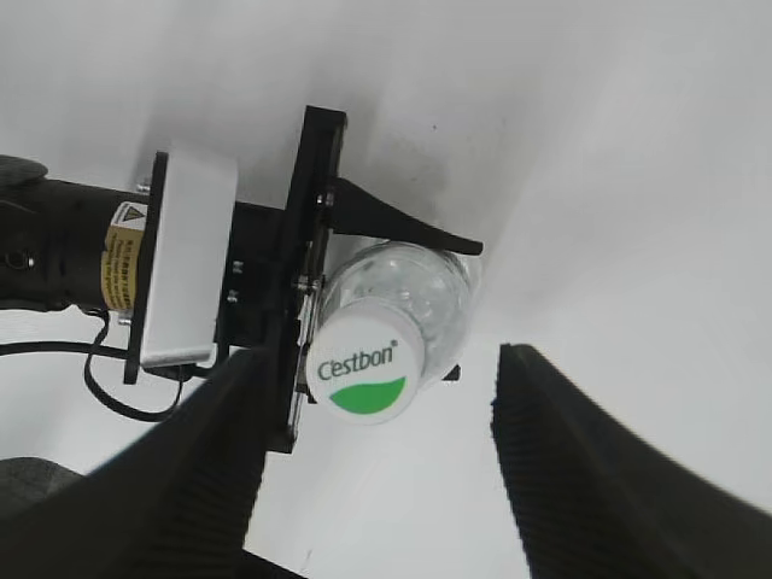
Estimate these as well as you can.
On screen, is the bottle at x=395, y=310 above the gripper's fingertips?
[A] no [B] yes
[B] yes
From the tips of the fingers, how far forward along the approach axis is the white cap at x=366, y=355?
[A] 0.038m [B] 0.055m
[A] 0.038m
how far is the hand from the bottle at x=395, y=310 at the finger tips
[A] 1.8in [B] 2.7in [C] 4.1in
[A] 1.8in
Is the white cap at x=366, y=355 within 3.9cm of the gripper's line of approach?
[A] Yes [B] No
[A] Yes
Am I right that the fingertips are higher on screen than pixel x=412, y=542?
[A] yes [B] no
[A] yes
